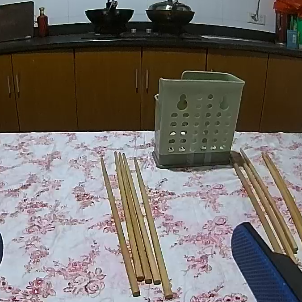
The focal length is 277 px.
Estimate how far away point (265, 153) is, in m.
0.475
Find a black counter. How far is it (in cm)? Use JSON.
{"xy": [59, 40], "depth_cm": 152.6}
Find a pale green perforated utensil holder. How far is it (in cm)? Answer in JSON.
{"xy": [197, 121], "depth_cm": 40.8}
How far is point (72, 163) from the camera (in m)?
0.453
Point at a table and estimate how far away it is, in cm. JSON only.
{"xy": [29, 179], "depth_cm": 40.4}
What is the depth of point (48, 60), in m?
1.497
